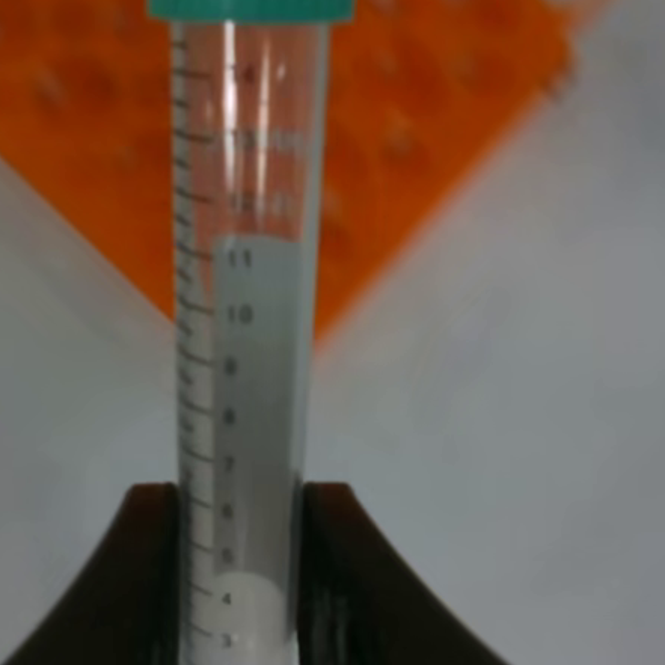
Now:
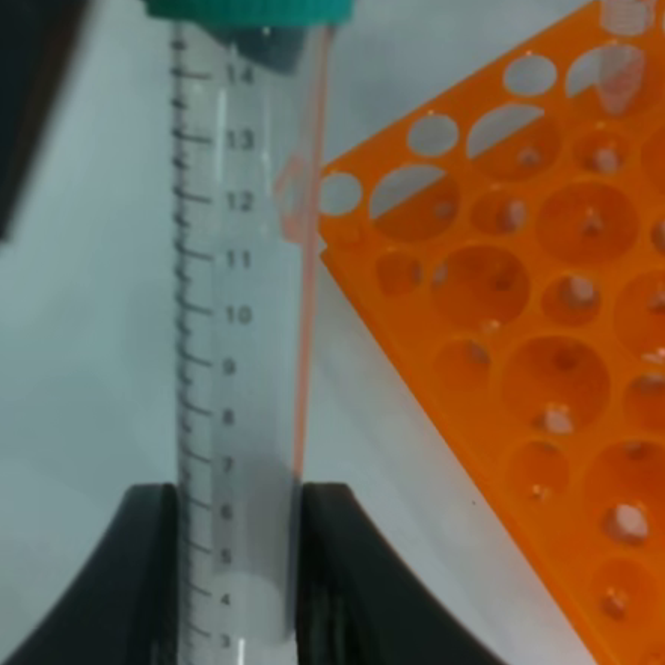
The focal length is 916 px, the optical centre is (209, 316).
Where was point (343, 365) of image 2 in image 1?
out of view
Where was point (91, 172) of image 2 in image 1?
out of view
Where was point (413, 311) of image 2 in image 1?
[1, 102]
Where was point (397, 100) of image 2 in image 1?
out of view
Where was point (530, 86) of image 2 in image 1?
out of view
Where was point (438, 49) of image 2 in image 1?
out of view
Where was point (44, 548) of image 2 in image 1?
out of view
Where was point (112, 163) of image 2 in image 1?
out of view
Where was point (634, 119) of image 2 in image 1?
out of view
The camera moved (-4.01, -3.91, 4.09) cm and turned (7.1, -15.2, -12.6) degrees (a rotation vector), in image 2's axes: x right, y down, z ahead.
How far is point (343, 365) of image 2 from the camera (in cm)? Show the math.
In image 1: out of view, so can't triangulate
Depth ≈ 33.8 cm
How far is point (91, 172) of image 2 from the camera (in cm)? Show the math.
In image 1: out of view, so can't triangulate
Depth ≈ 40.7 cm
